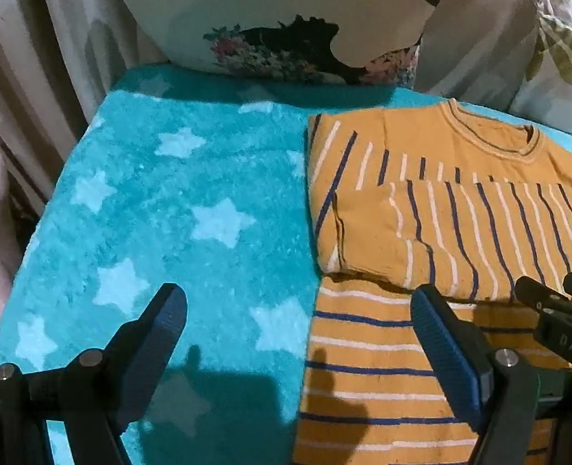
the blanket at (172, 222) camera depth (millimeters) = 300
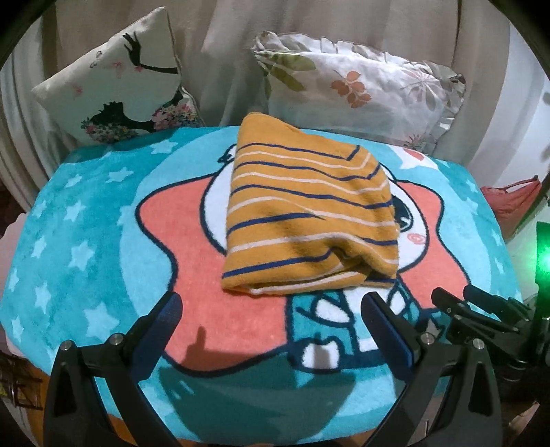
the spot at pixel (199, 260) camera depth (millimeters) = 225
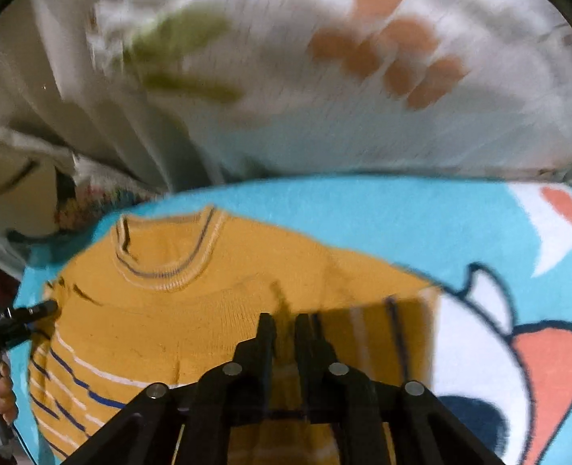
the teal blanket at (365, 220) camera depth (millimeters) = 170
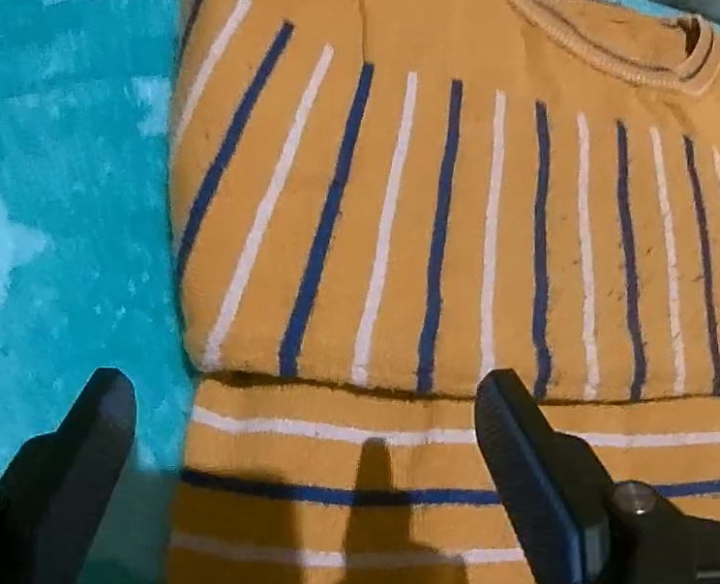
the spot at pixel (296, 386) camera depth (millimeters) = 183
